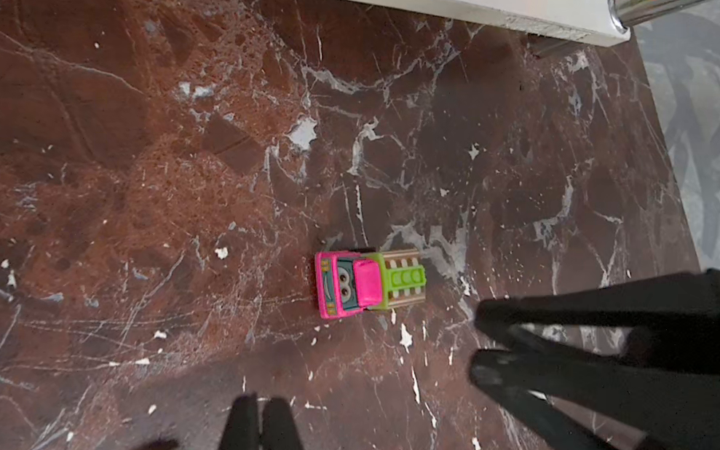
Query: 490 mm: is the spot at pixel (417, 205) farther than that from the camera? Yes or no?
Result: No.
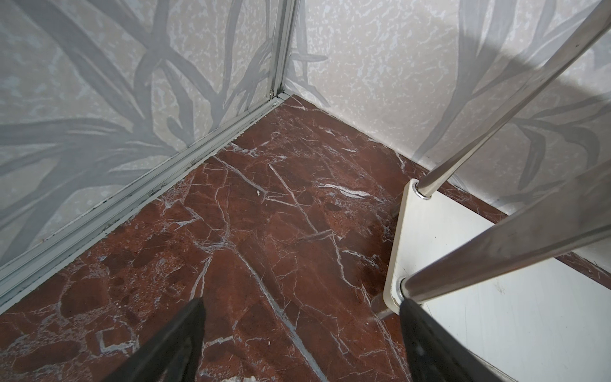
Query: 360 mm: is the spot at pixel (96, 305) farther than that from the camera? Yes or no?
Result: No.
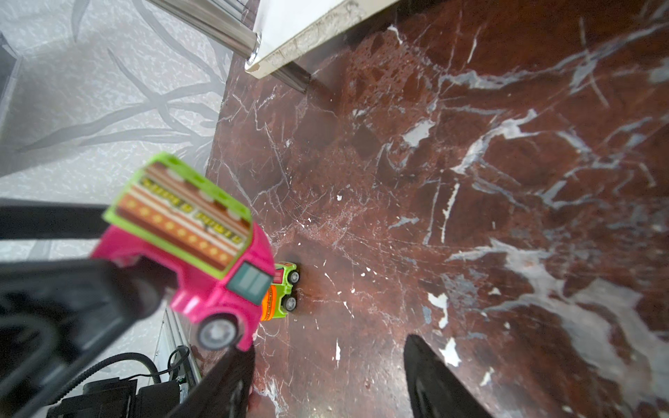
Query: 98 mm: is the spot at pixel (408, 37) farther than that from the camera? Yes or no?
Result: Yes.
